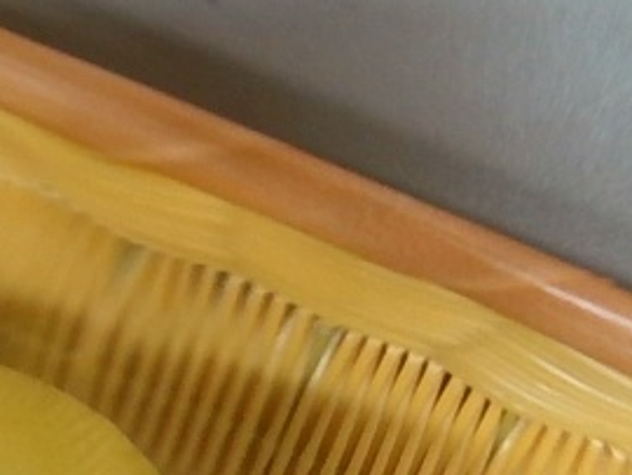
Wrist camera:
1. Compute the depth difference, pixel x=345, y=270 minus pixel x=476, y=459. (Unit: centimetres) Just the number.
-5
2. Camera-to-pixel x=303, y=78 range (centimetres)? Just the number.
19
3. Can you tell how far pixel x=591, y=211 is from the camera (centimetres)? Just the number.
19
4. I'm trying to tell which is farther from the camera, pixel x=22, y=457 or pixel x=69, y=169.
pixel x=69, y=169
